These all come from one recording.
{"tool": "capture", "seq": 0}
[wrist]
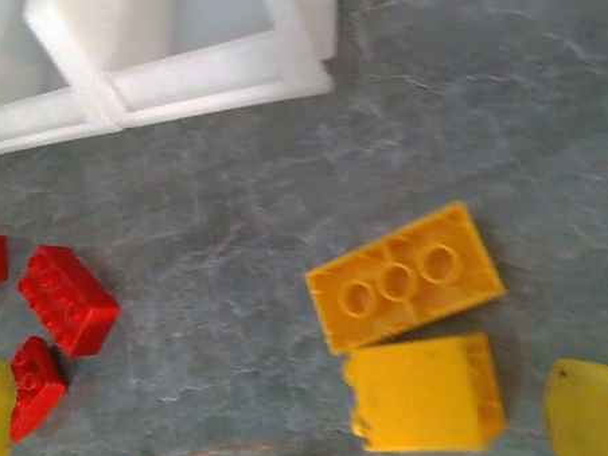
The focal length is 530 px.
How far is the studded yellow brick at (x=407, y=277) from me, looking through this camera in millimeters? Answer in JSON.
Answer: {"estimate_mm": 188}
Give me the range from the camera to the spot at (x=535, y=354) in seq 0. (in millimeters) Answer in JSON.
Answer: {"estimate_mm": 182}
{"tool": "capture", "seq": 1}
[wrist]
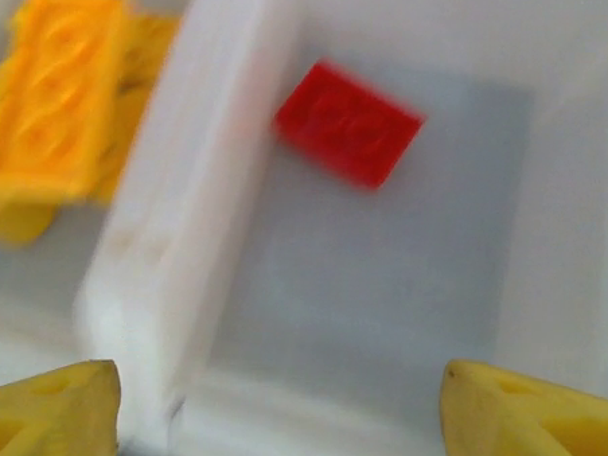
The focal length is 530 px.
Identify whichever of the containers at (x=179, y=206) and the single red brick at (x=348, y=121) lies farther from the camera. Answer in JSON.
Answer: {"estimate": "single red brick"}
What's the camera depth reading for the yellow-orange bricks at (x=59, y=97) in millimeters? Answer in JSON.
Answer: {"estimate_mm": 144}
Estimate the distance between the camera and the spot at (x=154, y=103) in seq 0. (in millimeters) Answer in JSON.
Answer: {"estimate_mm": 239}
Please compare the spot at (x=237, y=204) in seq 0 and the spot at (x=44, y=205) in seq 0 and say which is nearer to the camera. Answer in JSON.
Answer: {"estimate": "spot at (x=237, y=204) in seq 0"}
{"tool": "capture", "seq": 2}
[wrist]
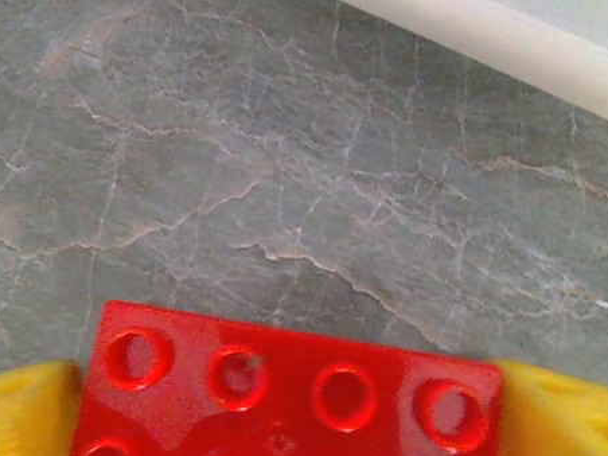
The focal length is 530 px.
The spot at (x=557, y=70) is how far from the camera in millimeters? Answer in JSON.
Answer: {"estimate_mm": 78}
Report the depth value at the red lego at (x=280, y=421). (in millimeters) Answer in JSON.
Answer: {"estimate_mm": 79}
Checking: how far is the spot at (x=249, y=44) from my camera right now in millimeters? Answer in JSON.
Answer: {"estimate_mm": 113}
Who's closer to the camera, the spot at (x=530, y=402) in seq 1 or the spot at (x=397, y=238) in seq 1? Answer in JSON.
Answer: {"estimate": "spot at (x=530, y=402) in seq 1"}
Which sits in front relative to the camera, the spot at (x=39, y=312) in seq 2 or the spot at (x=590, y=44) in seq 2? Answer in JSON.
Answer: {"estimate": "spot at (x=590, y=44) in seq 2"}
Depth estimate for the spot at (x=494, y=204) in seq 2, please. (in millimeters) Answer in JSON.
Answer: {"estimate_mm": 107}
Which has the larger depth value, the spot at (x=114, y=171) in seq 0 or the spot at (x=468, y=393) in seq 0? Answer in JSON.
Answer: {"estimate": "spot at (x=114, y=171) in seq 0"}
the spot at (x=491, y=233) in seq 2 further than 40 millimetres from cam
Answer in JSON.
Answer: {"estimate": true}
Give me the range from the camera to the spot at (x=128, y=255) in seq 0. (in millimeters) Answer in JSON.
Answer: {"estimate_mm": 288}
